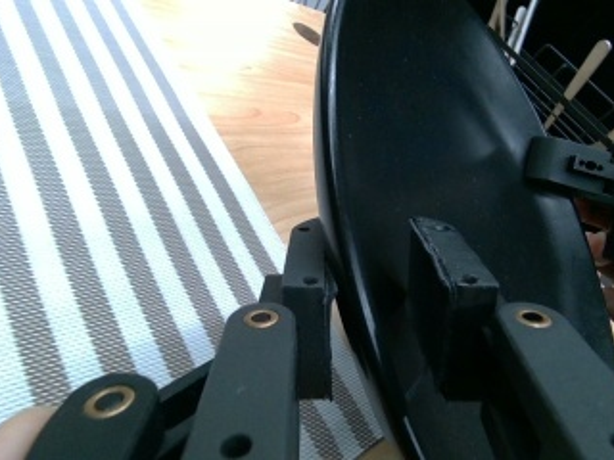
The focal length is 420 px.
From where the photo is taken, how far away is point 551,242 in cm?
21.1

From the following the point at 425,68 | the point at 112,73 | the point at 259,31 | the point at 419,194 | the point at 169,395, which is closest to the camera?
the point at 169,395

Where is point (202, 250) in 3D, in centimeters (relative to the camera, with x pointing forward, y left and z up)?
(22.4, 5.5, -1.1)

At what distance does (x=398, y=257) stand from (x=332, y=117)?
54 mm

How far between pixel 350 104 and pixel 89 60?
221 mm

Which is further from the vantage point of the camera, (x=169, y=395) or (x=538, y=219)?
(x=538, y=219)

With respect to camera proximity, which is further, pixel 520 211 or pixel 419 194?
pixel 520 211

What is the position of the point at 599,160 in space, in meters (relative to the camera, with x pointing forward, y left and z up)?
(0.202, -0.150, 0.036)

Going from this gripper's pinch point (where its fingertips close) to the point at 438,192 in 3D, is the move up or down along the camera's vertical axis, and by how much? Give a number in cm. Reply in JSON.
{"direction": "up", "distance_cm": 2.3}

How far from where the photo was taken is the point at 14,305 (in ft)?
0.535

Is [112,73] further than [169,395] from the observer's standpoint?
Yes

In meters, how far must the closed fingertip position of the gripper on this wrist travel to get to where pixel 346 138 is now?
0.037

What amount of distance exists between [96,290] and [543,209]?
0.221 metres

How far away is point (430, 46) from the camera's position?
0.615 feet

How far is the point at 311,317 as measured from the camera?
0.249ft

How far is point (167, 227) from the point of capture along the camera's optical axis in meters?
0.222

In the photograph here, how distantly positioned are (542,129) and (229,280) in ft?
0.629

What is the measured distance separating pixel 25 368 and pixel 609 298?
27.5 centimetres

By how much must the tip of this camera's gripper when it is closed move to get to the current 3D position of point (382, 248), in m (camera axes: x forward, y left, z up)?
(0.008, -0.005, 0.002)

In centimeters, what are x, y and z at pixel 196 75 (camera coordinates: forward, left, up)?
(32.9, 8.5, 12.0)

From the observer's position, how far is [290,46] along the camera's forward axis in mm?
462

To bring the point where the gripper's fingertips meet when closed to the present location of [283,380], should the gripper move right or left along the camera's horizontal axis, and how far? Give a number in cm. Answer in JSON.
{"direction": "left", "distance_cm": 2.0}

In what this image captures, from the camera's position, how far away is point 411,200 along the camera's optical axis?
15.5 cm

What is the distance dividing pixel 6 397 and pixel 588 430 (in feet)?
0.552

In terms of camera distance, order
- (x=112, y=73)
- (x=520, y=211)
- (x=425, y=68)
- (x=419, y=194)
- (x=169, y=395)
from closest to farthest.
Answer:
1. (x=169, y=395)
2. (x=419, y=194)
3. (x=425, y=68)
4. (x=520, y=211)
5. (x=112, y=73)

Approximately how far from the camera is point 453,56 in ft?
0.648

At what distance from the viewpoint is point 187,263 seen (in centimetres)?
21.3
